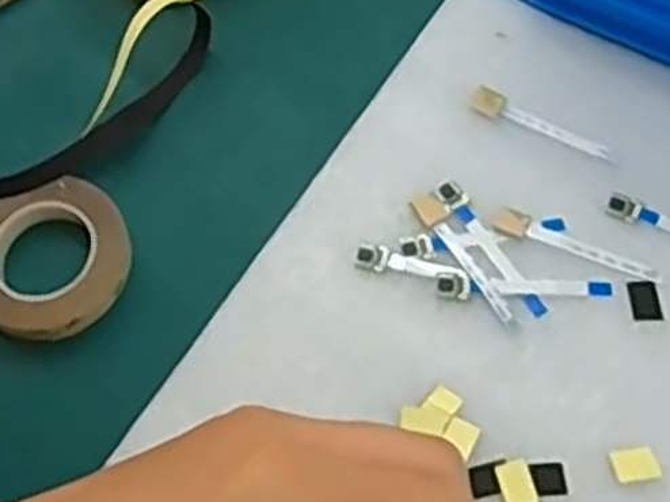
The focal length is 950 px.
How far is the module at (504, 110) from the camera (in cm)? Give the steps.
Edge pixels: (471, 94), (611, 157)
True span: about 6.0 cm
Span in pixels = sqrt((611 - 471)^2 + (157 - 94)^2) = 154 px
Depth = focal length * true span / span in pixels = 950 * 6.0 / 154 = 37.0 cm
